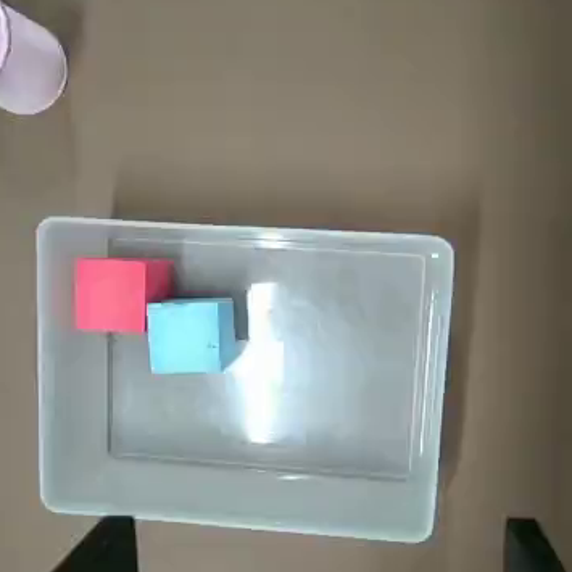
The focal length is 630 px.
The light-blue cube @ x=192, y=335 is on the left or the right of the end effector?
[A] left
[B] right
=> [A] left
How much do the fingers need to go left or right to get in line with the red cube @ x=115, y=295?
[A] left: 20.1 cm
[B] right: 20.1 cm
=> [A] left: 20.1 cm
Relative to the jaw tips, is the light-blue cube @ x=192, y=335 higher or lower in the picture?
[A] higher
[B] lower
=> [A] higher
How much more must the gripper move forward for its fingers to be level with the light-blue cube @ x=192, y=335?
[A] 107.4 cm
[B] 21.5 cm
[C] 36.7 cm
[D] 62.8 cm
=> [C] 36.7 cm
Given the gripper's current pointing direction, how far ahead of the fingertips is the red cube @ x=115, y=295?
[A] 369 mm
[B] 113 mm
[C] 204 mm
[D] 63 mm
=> [A] 369 mm
